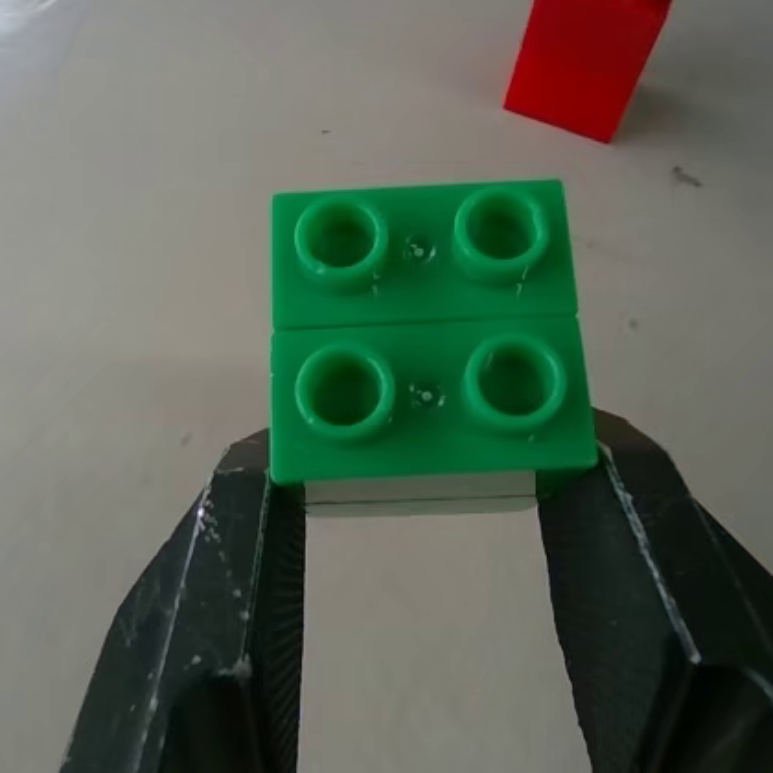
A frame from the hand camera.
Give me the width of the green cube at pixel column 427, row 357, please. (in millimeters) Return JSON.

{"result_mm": 34}

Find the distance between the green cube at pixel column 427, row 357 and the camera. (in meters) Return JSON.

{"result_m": 0.080}

